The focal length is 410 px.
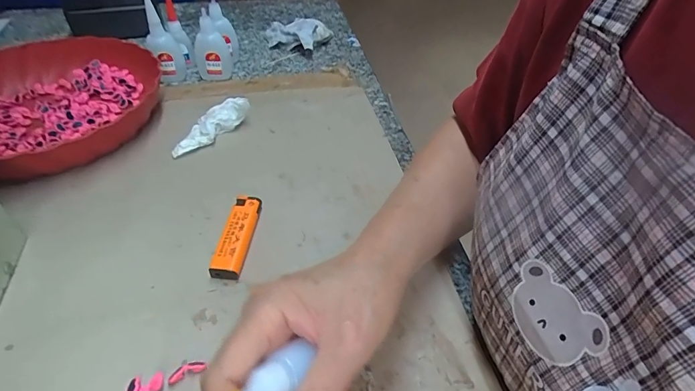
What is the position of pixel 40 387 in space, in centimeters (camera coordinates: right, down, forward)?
(-19.7, 12.3, 26.4)

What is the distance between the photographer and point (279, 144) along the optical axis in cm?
45.4

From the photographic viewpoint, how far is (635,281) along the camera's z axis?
0.17m

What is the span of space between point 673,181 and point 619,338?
69 mm

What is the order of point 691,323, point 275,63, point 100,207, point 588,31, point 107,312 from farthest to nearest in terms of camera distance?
point 275,63
point 100,207
point 107,312
point 588,31
point 691,323

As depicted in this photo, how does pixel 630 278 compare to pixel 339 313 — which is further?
pixel 339 313

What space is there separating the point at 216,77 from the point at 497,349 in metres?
0.49

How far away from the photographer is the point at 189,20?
2.443 feet

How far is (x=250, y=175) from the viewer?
0.41 m

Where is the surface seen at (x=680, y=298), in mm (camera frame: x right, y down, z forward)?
(120, 37, 148)

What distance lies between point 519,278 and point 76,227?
0.36 metres

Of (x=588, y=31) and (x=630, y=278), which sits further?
(x=588, y=31)

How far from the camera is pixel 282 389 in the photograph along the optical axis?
190 mm

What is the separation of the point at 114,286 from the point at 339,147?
0.25 metres

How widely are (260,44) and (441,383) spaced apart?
575mm

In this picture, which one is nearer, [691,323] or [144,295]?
[691,323]

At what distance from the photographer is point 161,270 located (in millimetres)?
332

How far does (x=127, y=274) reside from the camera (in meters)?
0.33

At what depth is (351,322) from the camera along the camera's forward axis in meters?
0.20

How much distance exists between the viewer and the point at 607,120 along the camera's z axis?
187mm

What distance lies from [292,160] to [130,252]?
17.2 cm

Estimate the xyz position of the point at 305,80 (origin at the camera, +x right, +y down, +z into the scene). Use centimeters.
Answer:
(-5.8, -15.9, 57.1)

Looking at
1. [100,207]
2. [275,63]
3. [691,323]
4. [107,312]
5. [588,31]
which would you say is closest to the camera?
[691,323]
